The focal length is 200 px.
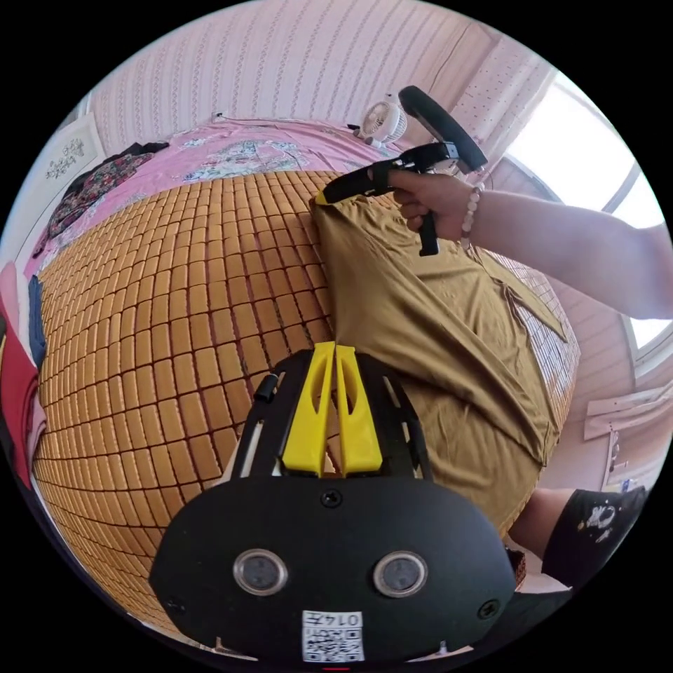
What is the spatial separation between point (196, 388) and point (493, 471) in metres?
0.338

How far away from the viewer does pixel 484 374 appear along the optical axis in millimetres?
220

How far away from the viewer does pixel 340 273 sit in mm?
229

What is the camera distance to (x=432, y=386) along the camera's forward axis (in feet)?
0.678

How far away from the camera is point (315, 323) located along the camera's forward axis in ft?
0.654

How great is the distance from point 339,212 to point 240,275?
7.40 inches

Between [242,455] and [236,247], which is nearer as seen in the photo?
[242,455]

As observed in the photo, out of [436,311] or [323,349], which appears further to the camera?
[436,311]

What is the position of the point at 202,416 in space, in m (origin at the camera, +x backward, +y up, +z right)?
(-0.136, -0.061, -0.115)

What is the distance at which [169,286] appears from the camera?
166 millimetres

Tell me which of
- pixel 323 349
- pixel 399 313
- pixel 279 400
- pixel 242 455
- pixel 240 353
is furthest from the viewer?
pixel 399 313

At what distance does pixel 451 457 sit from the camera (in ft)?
0.562

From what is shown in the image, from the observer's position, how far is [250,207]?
0.248m

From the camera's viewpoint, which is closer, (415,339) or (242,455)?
(242,455)

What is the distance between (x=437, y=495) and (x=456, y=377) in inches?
7.76

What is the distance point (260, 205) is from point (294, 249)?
12.4cm

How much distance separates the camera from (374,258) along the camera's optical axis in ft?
0.832

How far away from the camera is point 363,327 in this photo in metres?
0.207

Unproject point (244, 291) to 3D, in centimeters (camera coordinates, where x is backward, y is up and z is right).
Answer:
(-19.1, 5.6, -10.0)

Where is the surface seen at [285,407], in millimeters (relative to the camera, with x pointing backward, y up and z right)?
(-78, -26, -22)

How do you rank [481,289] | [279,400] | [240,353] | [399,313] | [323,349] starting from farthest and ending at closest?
[481,289] → [399,313] → [240,353] → [323,349] → [279,400]

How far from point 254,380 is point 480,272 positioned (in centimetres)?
46.1

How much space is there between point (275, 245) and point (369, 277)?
0.127 meters
